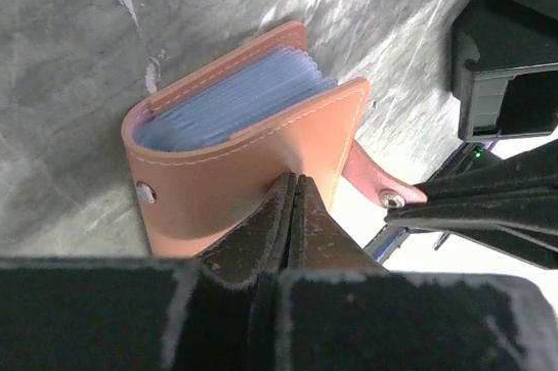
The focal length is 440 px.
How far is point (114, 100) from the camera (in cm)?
10.9
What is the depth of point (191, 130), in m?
0.12
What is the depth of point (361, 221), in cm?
36.7
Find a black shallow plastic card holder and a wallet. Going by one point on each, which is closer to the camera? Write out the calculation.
Black shallow plastic card holder: pixel (547, 15), depth ~ 24.1 cm
Wallet: pixel (203, 185), depth ~ 12.0 cm
Comparison: 12.0 < 24.1
Answer: wallet
